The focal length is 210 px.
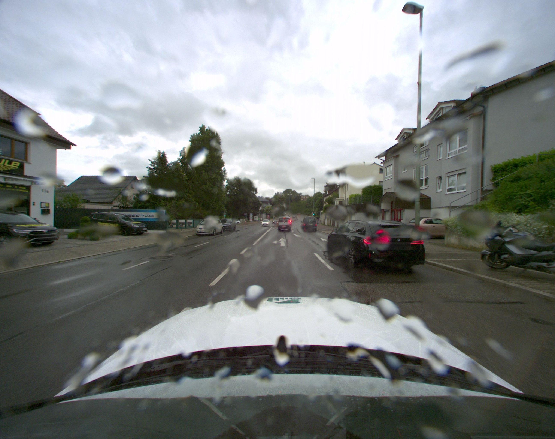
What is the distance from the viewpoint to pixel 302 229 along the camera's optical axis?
1141 inches

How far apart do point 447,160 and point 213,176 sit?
27511 millimetres

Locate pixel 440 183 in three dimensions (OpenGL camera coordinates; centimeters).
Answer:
(1398, 297, -1824)

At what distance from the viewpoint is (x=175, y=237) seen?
17.1 m

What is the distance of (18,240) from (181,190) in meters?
14.0

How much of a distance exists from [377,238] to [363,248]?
0.44 meters

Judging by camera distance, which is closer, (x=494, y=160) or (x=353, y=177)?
(x=494, y=160)

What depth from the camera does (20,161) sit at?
42.1ft

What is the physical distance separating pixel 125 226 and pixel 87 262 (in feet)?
33.3

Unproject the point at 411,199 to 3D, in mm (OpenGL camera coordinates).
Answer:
(11928, 1745, -18992)

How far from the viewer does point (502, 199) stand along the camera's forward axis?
8.95m

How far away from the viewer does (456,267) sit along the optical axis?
234 inches

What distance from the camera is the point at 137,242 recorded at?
13.3 m

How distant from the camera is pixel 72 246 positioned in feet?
34.5

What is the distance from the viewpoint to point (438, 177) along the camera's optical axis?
18.3m

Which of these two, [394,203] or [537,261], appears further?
[394,203]

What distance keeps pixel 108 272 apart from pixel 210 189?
25.0 metres

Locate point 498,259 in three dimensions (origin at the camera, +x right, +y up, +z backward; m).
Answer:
(5.86, -1.10, -5.60)

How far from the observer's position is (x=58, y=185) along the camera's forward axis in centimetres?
1485

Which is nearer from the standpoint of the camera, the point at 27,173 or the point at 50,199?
the point at 27,173

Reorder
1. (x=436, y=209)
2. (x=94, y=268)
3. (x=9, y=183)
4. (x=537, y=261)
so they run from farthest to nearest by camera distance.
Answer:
(x=436, y=209)
(x=9, y=183)
(x=94, y=268)
(x=537, y=261)

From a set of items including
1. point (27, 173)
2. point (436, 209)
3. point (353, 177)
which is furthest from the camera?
point (353, 177)

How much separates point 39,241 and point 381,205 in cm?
2480
